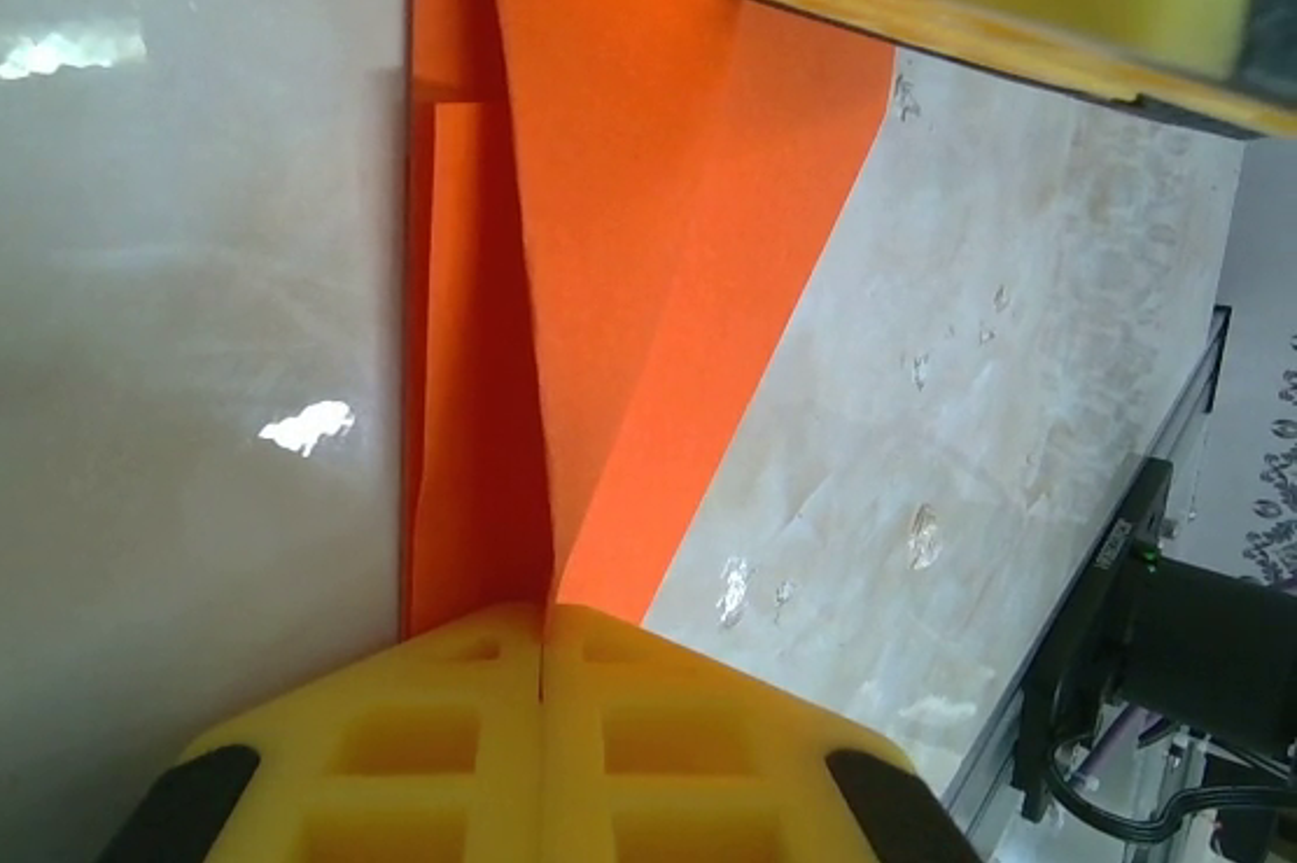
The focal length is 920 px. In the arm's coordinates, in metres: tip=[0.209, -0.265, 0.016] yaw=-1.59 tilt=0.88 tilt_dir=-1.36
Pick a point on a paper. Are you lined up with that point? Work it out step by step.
Paper: pixel (598, 285)
Going straight down, the gripper lands at: (516, 636)
Gap right in the picture ≈ 0.008 m
Gap up in the picture ≈ 0.037 m
Picture right, in the arm's axes = (cos(yaw), sin(yaw)) = (cos(-1.59), sin(-1.59)) = (-0.019, -1.000)
Picture up, in the arm's axes = (-sin(yaw), cos(yaw)) = (1.000, -0.019)
Move = gap right × picture right + gap up × picture up = 0.008 × (-0.019, -1.000) + 0.037 × (1.000, -0.019) = (0.037, -0.009) m
Target = tip + move = (0.209, -0.265) + (0.037, -0.009) = (0.246, -0.274) m
Length of the move = √(0.037² + (-0.009)²) = 0.038 m
Lined up (within 0.02 m)? 0.038 ≥ 0.02, so no
